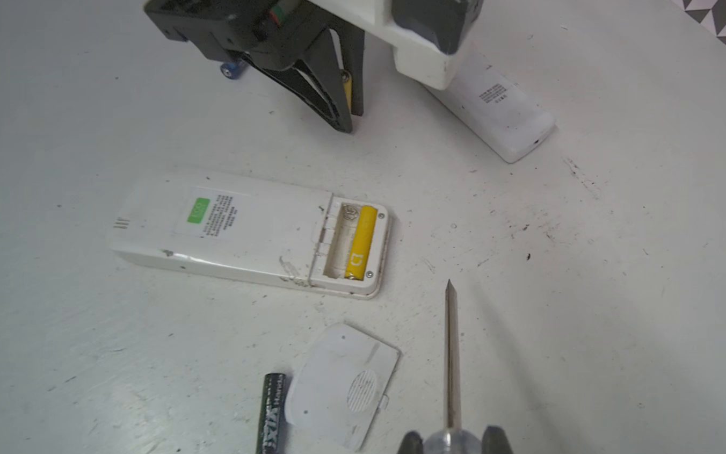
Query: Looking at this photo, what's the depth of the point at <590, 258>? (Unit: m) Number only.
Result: 0.210
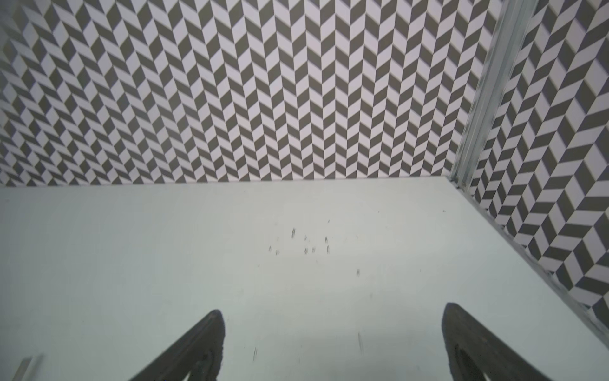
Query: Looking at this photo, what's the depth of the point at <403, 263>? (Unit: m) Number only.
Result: 0.270
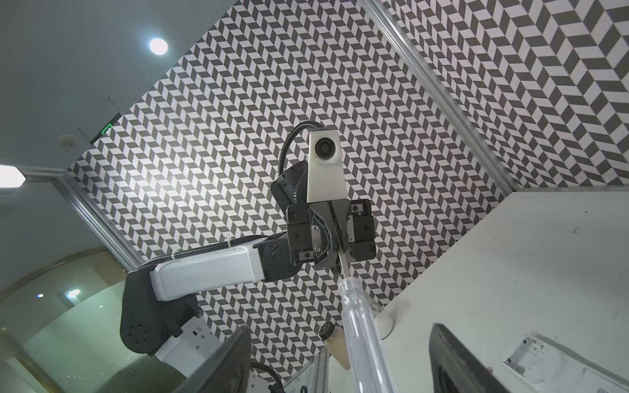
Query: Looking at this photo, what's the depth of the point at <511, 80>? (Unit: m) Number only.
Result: 0.460
